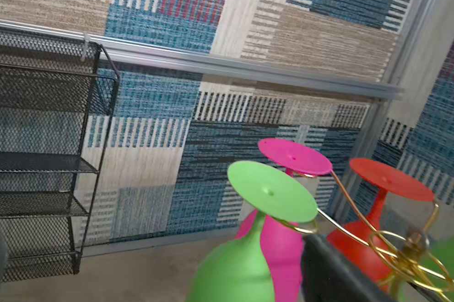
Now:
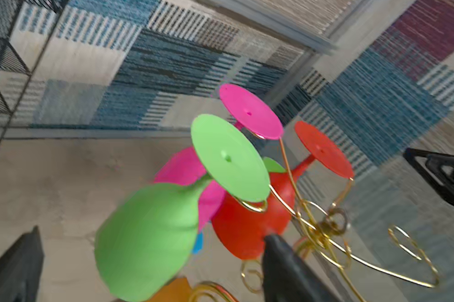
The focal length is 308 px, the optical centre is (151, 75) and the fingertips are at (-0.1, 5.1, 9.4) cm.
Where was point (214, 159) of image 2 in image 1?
[256, 196]
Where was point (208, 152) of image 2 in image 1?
[249, 191]
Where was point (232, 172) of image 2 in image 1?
[276, 203]
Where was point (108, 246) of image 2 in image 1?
out of view
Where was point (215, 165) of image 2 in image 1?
[258, 200]
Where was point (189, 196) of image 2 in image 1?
[249, 244]
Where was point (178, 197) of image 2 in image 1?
[239, 248]
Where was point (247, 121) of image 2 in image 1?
[293, 164]
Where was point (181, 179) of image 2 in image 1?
[241, 233]
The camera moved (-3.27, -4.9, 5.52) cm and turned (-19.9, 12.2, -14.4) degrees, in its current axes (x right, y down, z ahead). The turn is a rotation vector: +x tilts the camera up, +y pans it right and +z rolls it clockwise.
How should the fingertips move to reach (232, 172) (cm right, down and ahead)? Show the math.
Same point in image 1: (276, 203)
Lens distortion: small
With the camera's turn undone = (276, 203) rotated by (19.9, -12.2, 14.4) degrees = (180, 102)
Parallax in y = 102 − 172 = -70 px
Pixels from centre = 102 − 75 = 27 px
Depth = (focal length × move down − pixels from centre × move ahead) ÷ parallax = (308 × (-4.9) − 27 × 5.52) ÷ (-70) = (-1509.2 − 149.04) ÷ (-70) = -1658.24 ÷ (-70) = 23.7 cm
Right of the camera ≈ 6.2 cm
Down from the camera ≈ 7.0 cm
Offset = (right, down, depth) − fingertips = (6.2, 7.0, 23.7) − (-0.1, 5.1, 9.4) = (6.3, 1.9, 14.3) cm
Between the fingers? no
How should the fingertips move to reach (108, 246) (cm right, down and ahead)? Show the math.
Same point in image 1: out of view, so can't triangulate
Depth ≈ 28.7 cm
Right of the camera ≈ -4.0 cm
Down from the camera ≈ 14.9 cm
Offset = (right, down, depth) − fingertips = (-4.0, 14.9, 28.7) − (-0.1, 5.1, 9.4) = (-3.9, 9.8, 19.3) cm
Between the fingers? no
